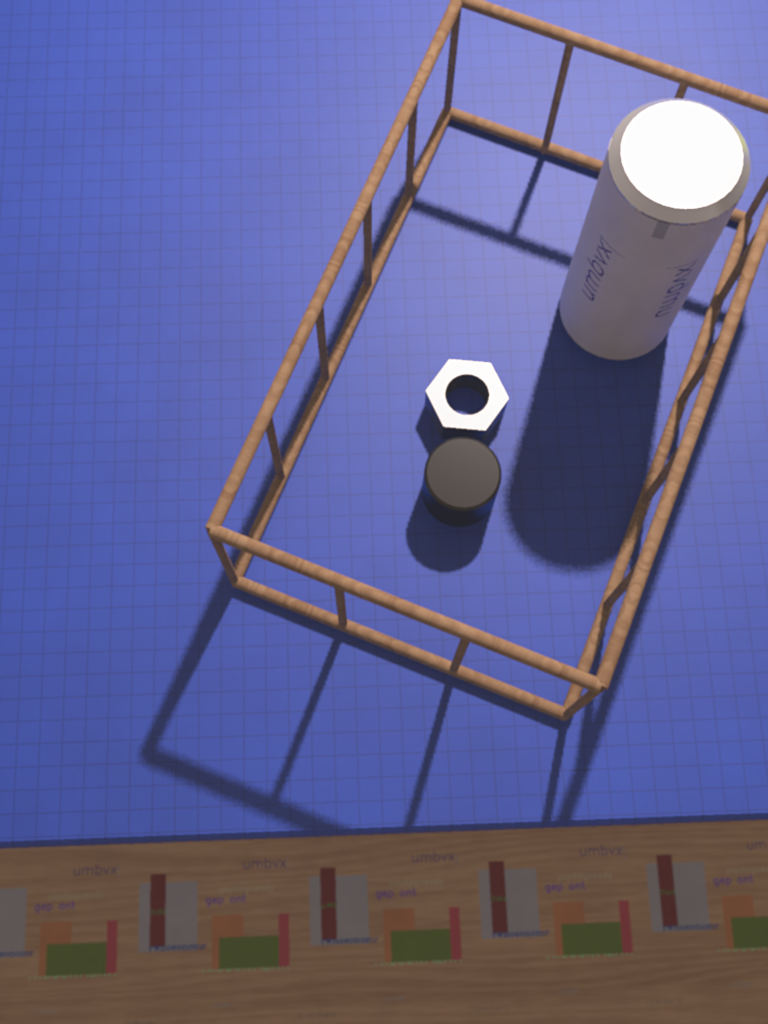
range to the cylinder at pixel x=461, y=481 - 21.1 in
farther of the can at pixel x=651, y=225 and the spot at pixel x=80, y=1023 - the spot at pixel x=80, y=1023
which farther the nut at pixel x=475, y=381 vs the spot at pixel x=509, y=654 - the nut at pixel x=475, y=381
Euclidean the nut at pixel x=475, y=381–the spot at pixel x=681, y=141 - 5.8 in
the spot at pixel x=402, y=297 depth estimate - 23.3 in
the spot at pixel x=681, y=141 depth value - 18.2 in
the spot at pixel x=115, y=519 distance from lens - 22.0 in
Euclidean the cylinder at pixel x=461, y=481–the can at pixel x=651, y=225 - 5.3 in
